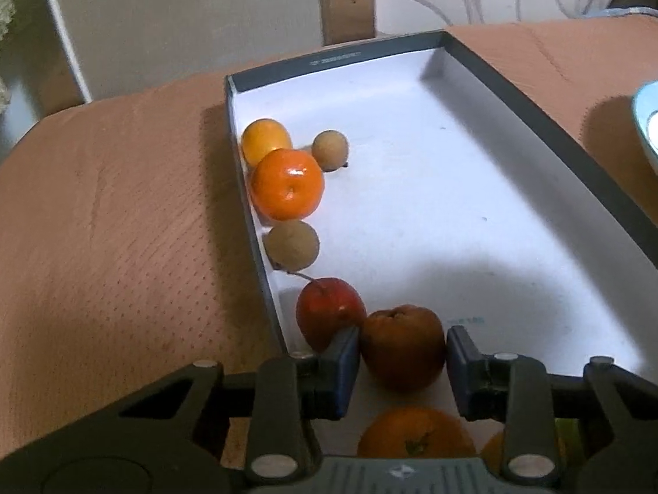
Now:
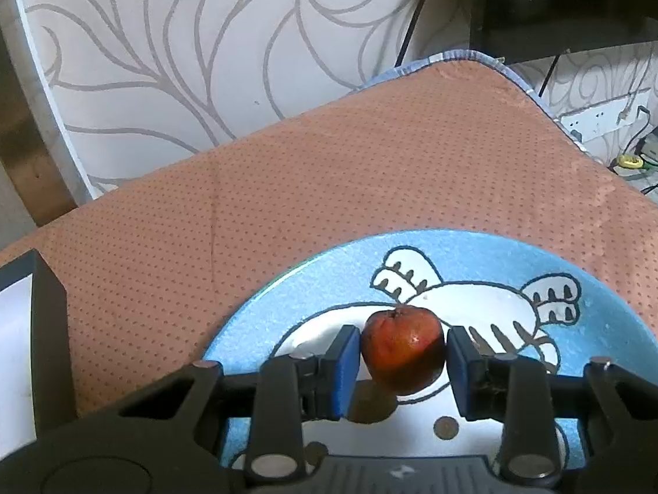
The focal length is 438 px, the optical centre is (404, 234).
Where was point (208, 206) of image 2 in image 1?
[539, 52]
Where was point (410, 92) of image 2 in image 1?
[629, 26]
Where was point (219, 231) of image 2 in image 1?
[559, 66]
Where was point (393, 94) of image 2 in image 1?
[618, 24]
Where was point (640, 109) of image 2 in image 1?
out of view
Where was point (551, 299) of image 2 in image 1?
out of view
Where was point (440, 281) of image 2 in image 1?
out of view
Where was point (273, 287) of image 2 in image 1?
[647, 86]
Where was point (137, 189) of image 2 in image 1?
[464, 32]
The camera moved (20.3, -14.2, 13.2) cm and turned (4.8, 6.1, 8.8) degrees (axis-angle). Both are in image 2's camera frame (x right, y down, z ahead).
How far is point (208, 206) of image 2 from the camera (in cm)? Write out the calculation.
Same point in image 1: (539, 52)
Lens distortion: too large to triangulate
Depth by eye ≈ 28.7 cm
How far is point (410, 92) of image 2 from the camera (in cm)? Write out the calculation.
Same point in image 1: (629, 26)
Lens distortion: too large to triangulate
Depth by eye ≈ 41.1 cm
